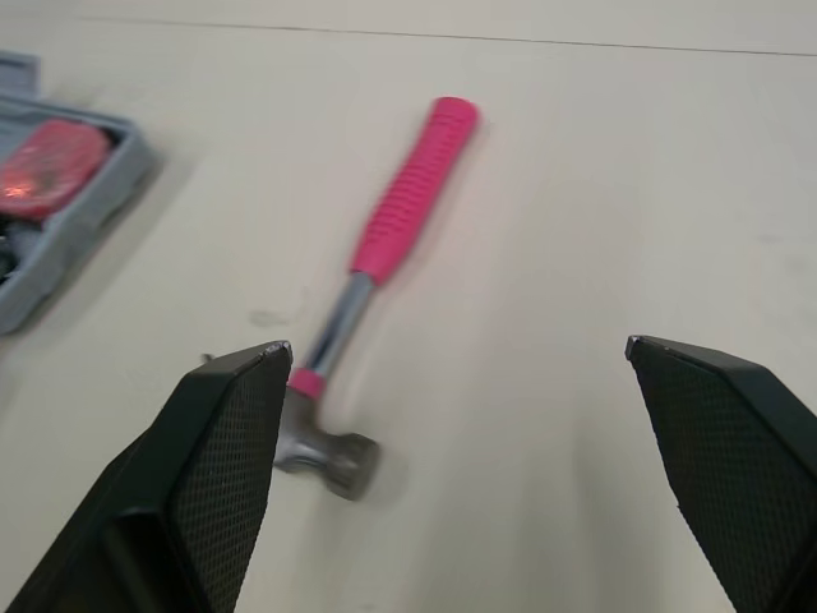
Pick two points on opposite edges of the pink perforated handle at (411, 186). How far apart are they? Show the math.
Actual span ≈ 1.9 cm
Edge pixels: (395, 178), (434, 199)
Span in the image = sqrt((434 - 395)^2 + (199 - 178)^2) = 44 px
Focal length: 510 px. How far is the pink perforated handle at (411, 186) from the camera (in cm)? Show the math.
Depth = focal length * actual span / span in the image = 510 * 1.9 / 44 = 22.0 cm
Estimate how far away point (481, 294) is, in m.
0.19
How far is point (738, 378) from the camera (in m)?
0.07
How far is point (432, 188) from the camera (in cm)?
21.3
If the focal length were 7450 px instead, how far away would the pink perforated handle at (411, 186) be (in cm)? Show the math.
Depth = focal length * actual span / span in the image = 7450 * 1.9 / 44 = 321.7 cm
